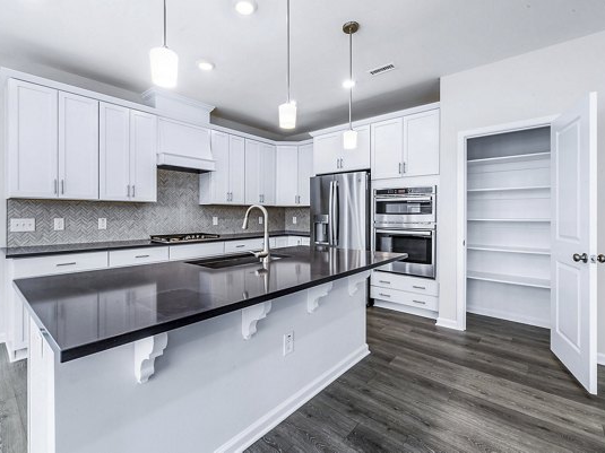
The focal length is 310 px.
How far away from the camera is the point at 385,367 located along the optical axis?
99.2 inches

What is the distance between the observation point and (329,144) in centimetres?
454

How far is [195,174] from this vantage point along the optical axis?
14.2 feet

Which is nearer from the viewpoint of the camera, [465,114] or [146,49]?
[146,49]

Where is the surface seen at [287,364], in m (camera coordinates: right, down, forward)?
(-0.09, 0.86, 1.92)

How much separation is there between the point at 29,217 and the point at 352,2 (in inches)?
135

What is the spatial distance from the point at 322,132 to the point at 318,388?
349 centimetres

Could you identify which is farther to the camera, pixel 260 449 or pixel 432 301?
pixel 432 301

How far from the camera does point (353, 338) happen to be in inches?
102

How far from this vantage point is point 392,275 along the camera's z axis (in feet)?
13.0

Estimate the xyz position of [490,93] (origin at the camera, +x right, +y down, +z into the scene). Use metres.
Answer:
(1.87, -1.34, 3.17)

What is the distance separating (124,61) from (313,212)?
9.51 feet

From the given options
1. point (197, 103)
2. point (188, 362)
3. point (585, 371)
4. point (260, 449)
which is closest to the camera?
point (188, 362)

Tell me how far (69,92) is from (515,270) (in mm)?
5133

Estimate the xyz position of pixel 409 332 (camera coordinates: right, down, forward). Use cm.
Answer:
(112, 111, 328)

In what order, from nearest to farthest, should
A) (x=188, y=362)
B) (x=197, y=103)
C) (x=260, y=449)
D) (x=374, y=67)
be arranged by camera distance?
1. (x=188, y=362)
2. (x=260, y=449)
3. (x=374, y=67)
4. (x=197, y=103)

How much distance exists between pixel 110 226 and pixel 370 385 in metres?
3.16

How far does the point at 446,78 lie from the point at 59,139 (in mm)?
3962

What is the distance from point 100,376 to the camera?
3.50ft

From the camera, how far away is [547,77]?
2.89 m

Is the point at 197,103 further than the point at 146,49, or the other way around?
the point at 197,103

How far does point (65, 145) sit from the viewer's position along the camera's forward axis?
9.29 feet

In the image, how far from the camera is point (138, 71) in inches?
124
